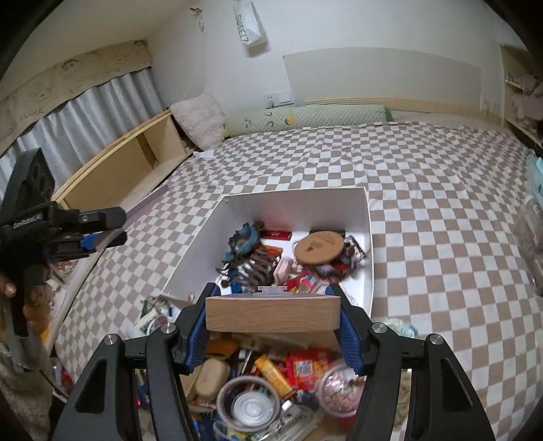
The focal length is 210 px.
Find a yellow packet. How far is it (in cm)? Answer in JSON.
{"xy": [274, 374], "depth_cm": 25.3}
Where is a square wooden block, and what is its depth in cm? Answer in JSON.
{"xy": [272, 314], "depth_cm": 9.2}
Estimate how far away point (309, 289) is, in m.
0.330
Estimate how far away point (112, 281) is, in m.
0.485
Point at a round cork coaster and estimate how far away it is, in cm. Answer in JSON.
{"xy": [318, 250], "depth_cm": 38.5}
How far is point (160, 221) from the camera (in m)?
0.665
